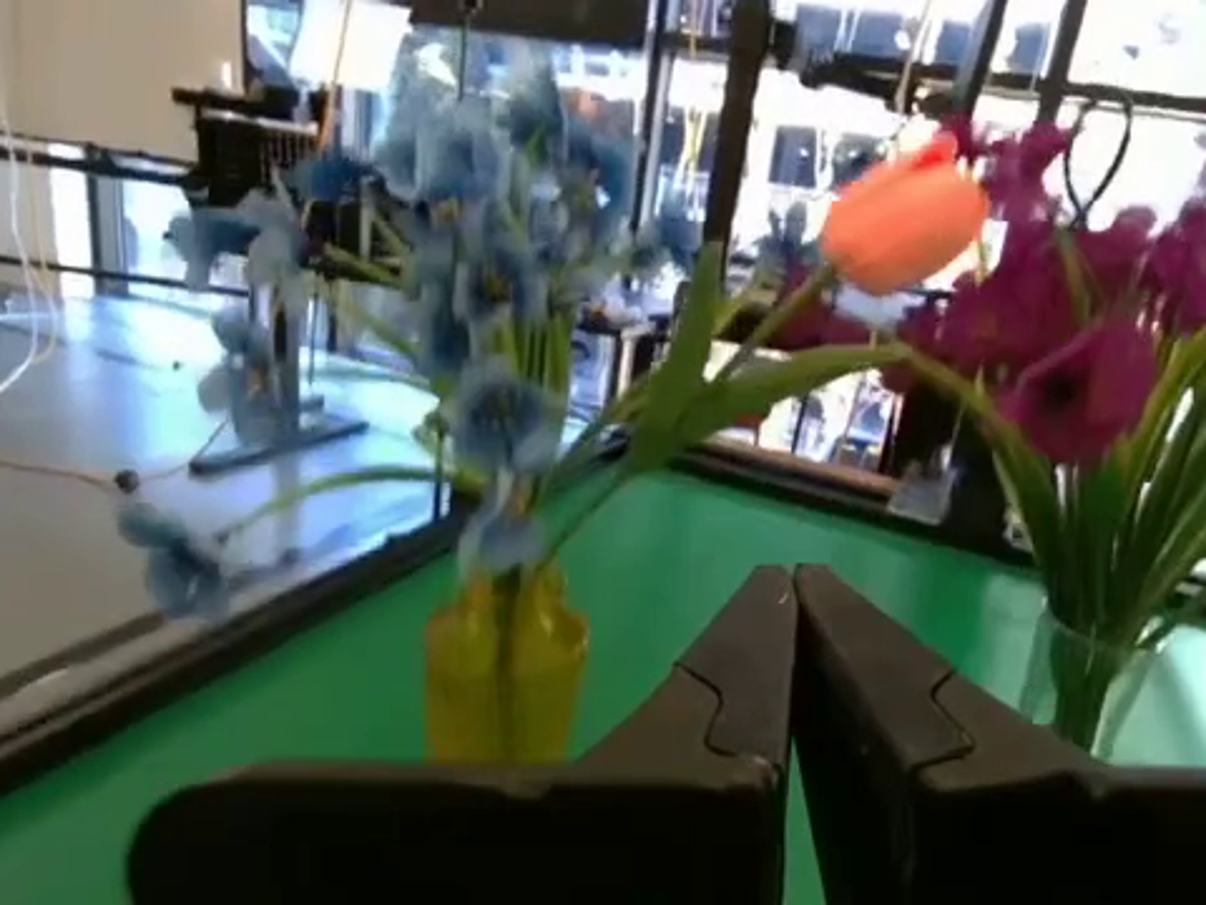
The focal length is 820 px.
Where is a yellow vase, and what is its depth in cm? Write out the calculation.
Position in the image: (501, 677)
Endpoints: (428, 664), (584, 664)
Apparent span = 584 − 428 = 156 px
Actual span ≈ 6.7 cm
Depth = focal length × actual span / apparent span = 820 × 6.7 / 156 = 35.2 cm
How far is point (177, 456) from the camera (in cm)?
279.3
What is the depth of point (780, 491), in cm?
82.3
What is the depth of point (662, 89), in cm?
356.6
